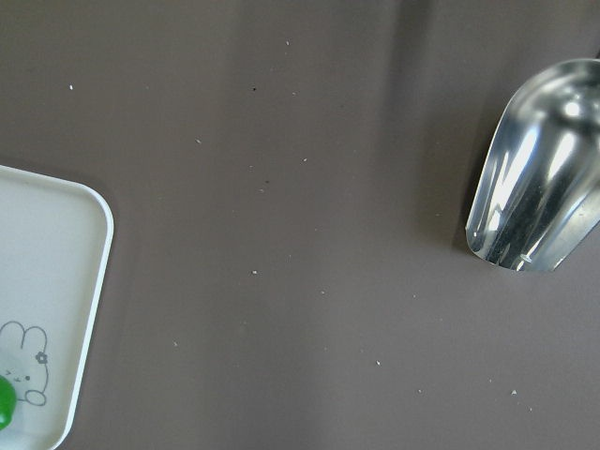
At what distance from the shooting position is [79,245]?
34.8 centimetres

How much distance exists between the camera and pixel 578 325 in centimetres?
32.2

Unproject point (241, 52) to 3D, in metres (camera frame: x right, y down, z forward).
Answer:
(-0.047, -0.134, 0.341)

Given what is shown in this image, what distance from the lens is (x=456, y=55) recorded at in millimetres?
329

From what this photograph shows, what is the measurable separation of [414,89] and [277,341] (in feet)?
0.73

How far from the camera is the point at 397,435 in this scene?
0.33 m

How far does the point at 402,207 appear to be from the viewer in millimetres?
332

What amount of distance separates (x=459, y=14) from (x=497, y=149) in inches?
4.52

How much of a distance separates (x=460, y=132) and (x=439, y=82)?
0.04 meters

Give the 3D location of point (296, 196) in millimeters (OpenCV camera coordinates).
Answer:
(-3, -21, 337)

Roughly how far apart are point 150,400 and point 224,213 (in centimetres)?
16.2

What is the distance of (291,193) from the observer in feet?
1.11

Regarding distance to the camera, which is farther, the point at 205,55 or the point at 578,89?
the point at 205,55

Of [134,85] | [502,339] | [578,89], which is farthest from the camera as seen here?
[134,85]

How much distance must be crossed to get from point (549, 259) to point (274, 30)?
0.868 feet

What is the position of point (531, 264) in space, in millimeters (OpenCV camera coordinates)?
(161, 29, 304)

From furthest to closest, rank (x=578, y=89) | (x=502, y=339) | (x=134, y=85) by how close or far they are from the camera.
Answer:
(x=134, y=85) > (x=502, y=339) > (x=578, y=89)

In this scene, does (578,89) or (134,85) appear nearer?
(578,89)

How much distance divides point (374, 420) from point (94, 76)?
1.152ft

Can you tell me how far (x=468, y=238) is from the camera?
1.012ft

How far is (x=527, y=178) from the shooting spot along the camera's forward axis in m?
0.30

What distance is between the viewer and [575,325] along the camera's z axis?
0.32 metres

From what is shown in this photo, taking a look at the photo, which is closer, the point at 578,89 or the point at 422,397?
the point at 578,89
